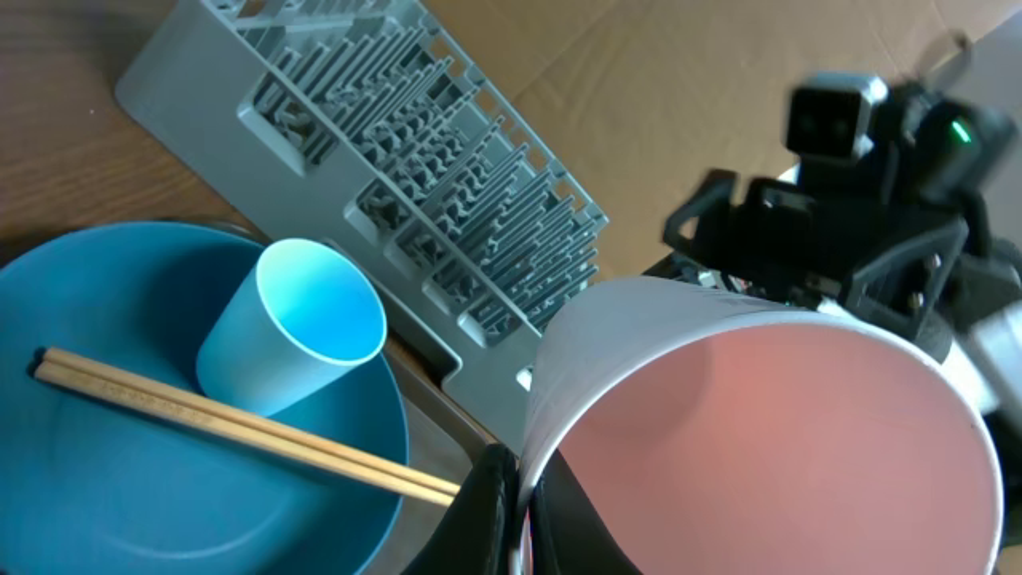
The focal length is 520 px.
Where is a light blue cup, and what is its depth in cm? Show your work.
Location: (281, 333)
Endpoints: (234, 298), (345, 372)
Apparent size = sqrt((345 - 234)**2 + (372 - 298)**2) = 133 px
Real size ~ 6.5 cm
Depth = focal length * real size / apparent size = 520 * 6.5 / 133 = 25.4 cm
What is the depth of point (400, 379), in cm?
39.7
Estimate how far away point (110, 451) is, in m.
0.231
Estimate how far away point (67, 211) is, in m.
0.283
